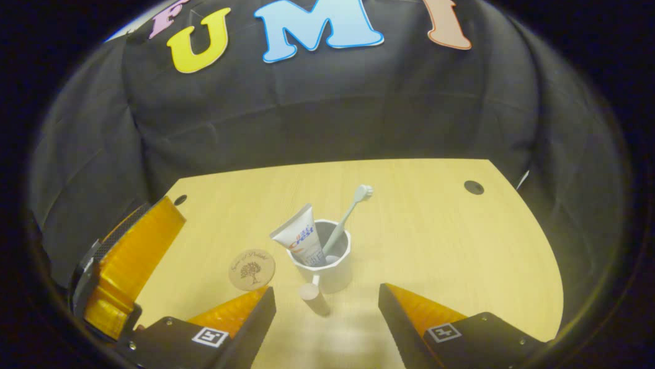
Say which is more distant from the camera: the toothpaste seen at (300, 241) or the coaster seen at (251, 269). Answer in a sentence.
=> As for the toothpaste seen at (300, 241) and the coaster seen at (251, 269), the farther away is the coaster.
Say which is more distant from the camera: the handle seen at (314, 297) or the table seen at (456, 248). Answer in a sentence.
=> As for the handle seen at (314, 297) and the table seen at (456, 248), the farther away is the table.
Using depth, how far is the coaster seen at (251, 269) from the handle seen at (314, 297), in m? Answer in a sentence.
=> In the real scene, the coaster seen at (251, 269) and the handle seen at (314, 297) are separated by 0.172 m, point to point.
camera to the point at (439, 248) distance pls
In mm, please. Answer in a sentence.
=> Relative to the camera, the point at (439, 248) sits at a depth of 266 mm.
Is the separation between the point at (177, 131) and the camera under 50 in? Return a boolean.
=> true
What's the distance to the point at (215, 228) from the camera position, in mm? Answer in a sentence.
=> In this image, the depth of the point at (215, 228) is roughly 371 mm.
